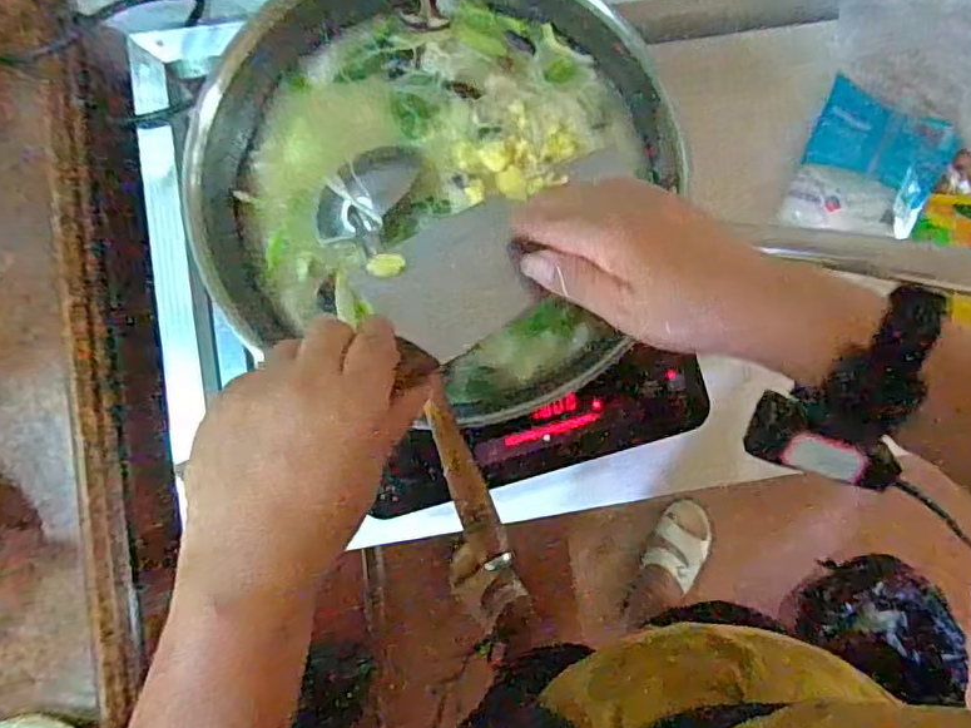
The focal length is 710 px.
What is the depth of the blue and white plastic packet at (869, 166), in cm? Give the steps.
Endpoints: (849, 78), (783, 222)
Real size ~ 13.2 cm
Apparent size = sqrt((849 - 783)**2 + (222 - 78)**2) = 158 px
Distance from the camera = focal length * real size / apparent size = 710 * 13.2 / 158 = 59.3 cm
